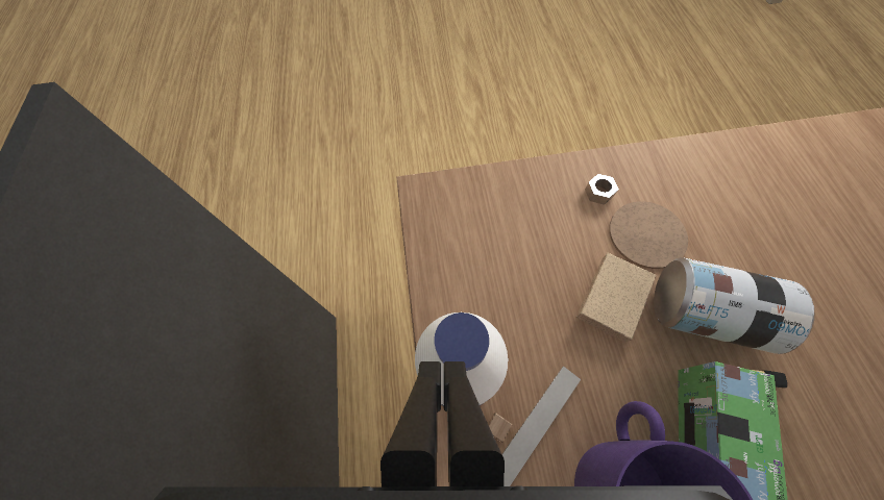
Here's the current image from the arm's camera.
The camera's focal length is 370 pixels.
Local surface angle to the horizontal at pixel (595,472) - 87°
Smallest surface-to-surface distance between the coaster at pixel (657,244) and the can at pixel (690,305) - 0.017 m
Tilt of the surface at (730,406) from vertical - 90°
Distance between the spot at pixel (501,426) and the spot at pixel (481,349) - 0.196 m
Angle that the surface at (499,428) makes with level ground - 0°
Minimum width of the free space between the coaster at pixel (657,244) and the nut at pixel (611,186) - 0.017 m
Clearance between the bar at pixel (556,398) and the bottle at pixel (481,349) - 0.042 m
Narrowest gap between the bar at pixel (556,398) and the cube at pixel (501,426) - 0.007 m
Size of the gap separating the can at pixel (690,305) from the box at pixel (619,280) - 0.004 m
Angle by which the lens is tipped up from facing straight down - 25°
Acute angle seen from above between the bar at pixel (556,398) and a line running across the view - 49°
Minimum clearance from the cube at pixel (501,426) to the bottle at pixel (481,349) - 0.014 m
